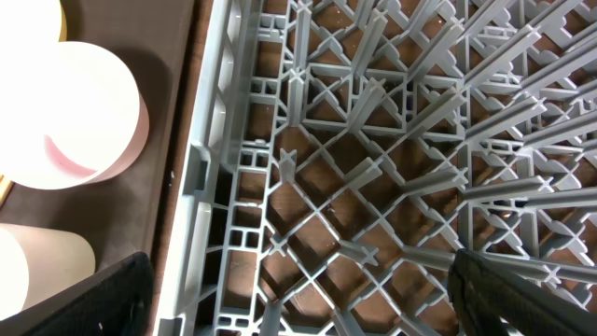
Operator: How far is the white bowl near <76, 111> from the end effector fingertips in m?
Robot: Approximately 0.278 m.
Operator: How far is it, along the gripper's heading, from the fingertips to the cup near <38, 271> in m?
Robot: Approximately 0.067 m.
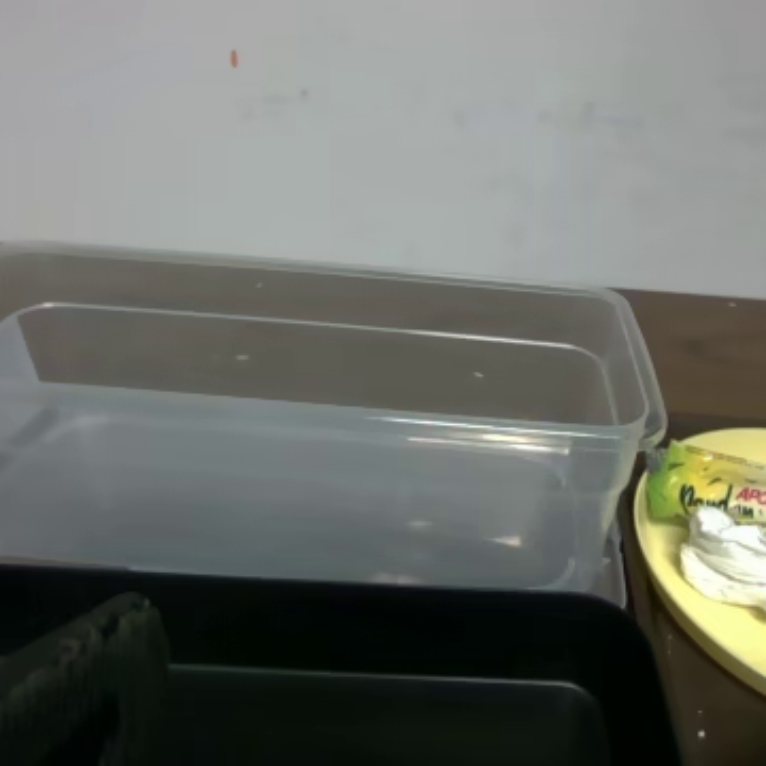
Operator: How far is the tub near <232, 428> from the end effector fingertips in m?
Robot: Approximately 0.183 m.
